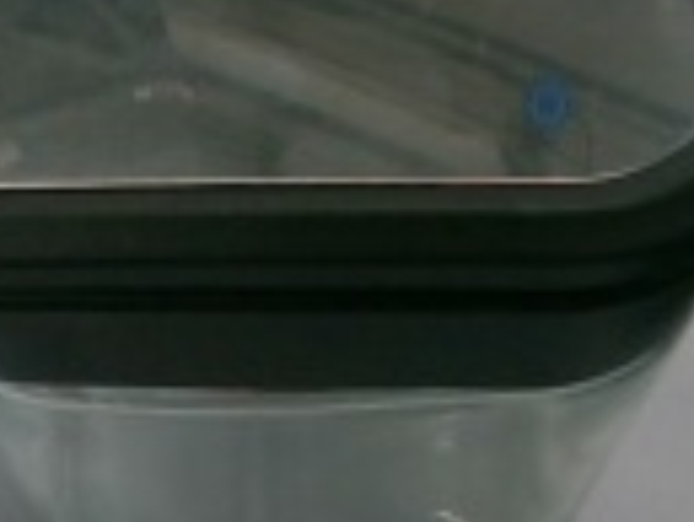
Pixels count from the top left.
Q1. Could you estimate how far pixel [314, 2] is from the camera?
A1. The distance from the camera to pixel [314, 2] comes out to 91 millimetres.

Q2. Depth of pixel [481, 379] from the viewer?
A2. Pixel [481, 379] is at a depth of 92 millimetres.

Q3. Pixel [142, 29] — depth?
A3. The distance from the camera to pixel [142, 29] is 89 millimetres.

